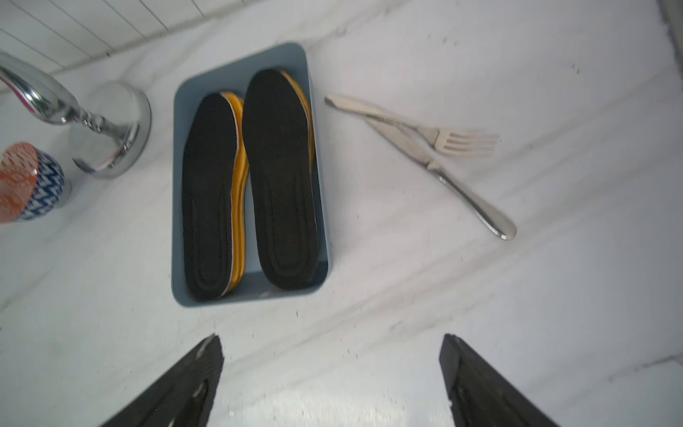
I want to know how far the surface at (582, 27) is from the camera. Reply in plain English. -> The surface at (582, 27) is at a depth of 23.9 centimetres.
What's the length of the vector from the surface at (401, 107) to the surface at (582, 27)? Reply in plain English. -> The Euclidean distance from the surface at (401, 107) to the surface at (582, 27) measures 18.5 centimetres.
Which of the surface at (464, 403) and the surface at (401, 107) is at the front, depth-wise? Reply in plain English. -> The surface at (464, 403) and the surface at (401, 107) differ in depth, and the closer of them is the surface at (464, 403).
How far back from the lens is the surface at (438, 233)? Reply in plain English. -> In camera coordinates, the surface at (438, 233) has a depth of 24.3 centimetres.
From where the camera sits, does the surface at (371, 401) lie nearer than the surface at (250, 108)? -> yes
